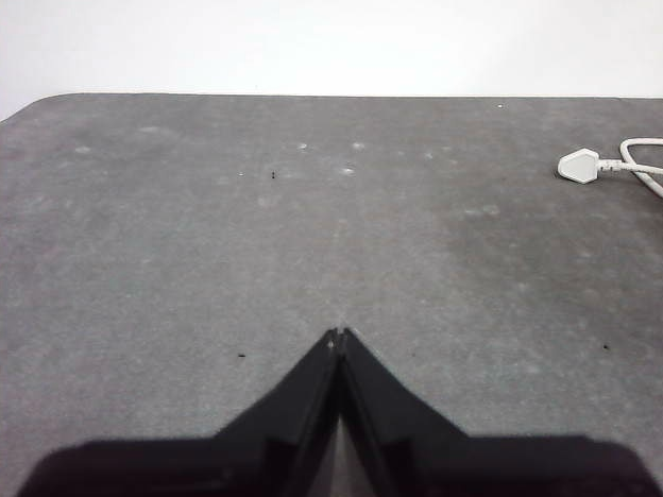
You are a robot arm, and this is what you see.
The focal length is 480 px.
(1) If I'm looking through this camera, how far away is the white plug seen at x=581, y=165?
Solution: Depth: 18.7 in.
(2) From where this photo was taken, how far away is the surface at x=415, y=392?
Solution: 10.3 in or so.
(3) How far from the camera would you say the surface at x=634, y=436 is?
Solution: Approximately 9.5 in.
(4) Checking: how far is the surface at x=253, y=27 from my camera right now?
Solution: About 26.0 in from the camera.
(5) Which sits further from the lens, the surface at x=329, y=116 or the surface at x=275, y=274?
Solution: The surface at x=329, y=116 sits farther back.
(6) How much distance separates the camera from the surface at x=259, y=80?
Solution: Estimated at 27.5 in.
